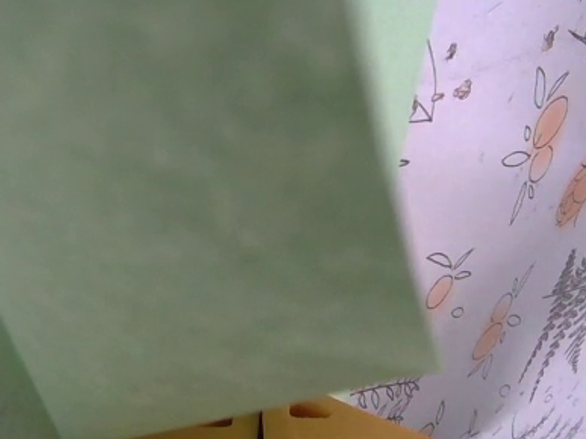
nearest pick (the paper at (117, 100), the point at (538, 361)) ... the paper at (117, 100)
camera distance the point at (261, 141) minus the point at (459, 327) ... -8.7 cm
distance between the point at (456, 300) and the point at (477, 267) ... 0.9 cm
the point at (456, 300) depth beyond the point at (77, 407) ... 6.6 cm
